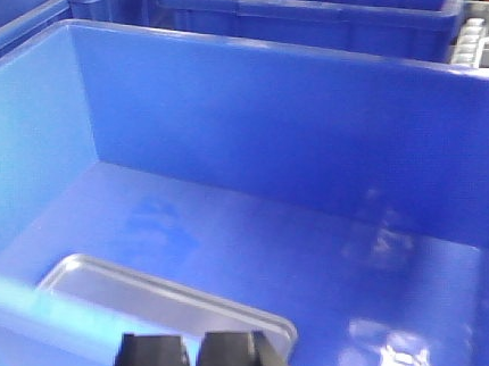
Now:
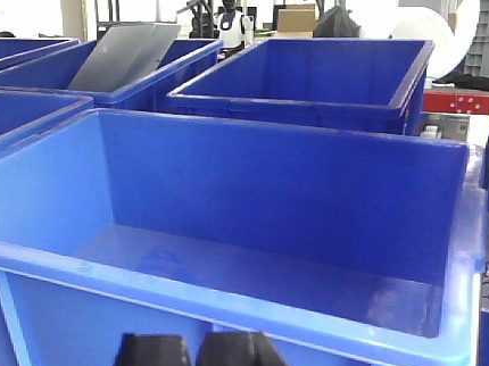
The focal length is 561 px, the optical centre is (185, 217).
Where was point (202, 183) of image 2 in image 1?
[204, 119]
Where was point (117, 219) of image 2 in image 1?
[102, 158]
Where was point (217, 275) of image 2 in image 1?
[223, 236]
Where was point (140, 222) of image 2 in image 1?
[129, 160]
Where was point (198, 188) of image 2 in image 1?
[198, 124]
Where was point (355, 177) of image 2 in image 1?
[400, 120]
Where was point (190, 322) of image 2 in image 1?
out of view
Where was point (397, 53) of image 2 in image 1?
out of view
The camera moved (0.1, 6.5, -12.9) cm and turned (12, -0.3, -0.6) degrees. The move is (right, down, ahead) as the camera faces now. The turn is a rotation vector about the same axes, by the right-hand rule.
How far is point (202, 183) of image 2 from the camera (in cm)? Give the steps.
In image 1: (204, 119)
Lens distortion: small
Without the rotation = (204, 119) rotated by (-12, 0.3, 0.6) degrees = (207, 238)
Shift in y = 238 − 183 = 55 px
Pixels from centre = 238 − 217 = 21 px
Depth = (focal length × move down − pixels from centre × move ahead) / shift = (561 × 6.5 − 21 × (-12.9)) / 55 = (3646.5 − (-270.9)) / 55 = 3917.4 / 55 = 71.2 cm
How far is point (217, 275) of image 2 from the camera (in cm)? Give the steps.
In image 1: (223, 236)
Lens distortion: small
Without the rotation = (223, 236) rotated by (-12, 0.3, 0.6) degrees = (226, 357)
Shift in y = 357 − 275 = 82 px
Pixels from centre = 357 − 217 = 140 px
Depth = (focal length × move down − pixels from centre × move ahead) / shift = (561 × 6.5 − 140 × (-12.9)) / 82 = (3646.5 − (-1806)) / 82 = 5452.5 / 82 = 66.5 cm
